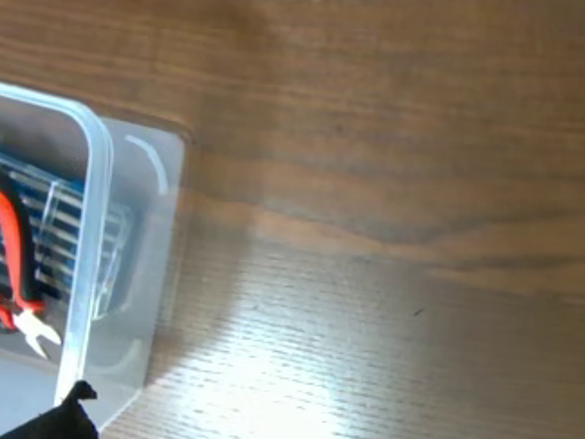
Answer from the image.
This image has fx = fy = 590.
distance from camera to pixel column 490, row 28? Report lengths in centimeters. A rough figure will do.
29

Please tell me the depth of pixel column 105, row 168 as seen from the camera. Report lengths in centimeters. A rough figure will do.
26

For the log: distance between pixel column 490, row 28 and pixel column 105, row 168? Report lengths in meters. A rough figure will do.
0.20

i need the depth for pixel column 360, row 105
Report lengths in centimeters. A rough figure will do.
32

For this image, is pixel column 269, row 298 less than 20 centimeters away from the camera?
no

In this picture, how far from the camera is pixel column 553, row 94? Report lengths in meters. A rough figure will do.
0.29

